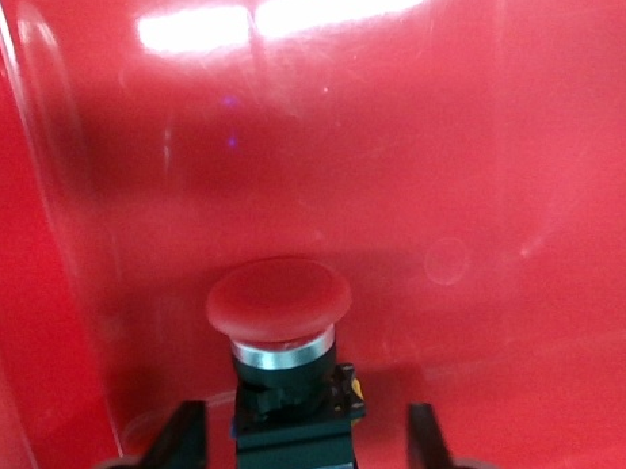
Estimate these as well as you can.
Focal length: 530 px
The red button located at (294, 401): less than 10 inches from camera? yes
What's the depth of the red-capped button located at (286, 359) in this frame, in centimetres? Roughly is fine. 13 centimetres
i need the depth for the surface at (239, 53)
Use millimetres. 141 millimetres
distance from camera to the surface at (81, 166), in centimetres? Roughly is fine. 14 centimetres
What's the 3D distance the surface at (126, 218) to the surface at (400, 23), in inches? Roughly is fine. 4 inches
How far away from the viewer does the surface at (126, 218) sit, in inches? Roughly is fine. 6 inches
